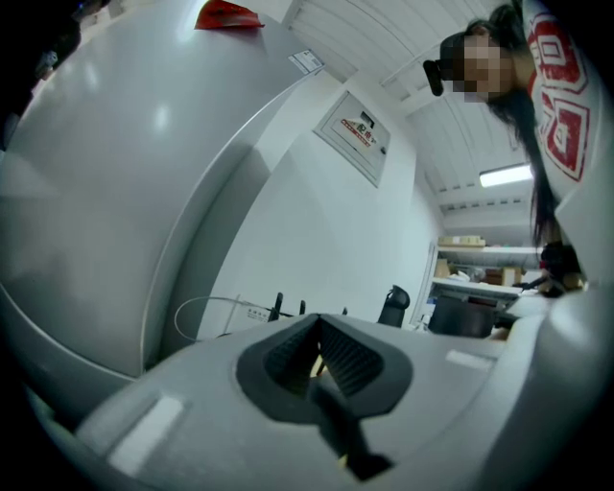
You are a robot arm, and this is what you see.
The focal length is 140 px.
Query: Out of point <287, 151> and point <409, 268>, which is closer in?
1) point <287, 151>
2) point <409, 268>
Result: 1
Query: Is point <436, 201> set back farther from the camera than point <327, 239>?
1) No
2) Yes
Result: 2
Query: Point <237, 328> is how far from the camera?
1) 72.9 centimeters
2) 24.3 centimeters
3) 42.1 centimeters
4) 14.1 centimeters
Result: 3
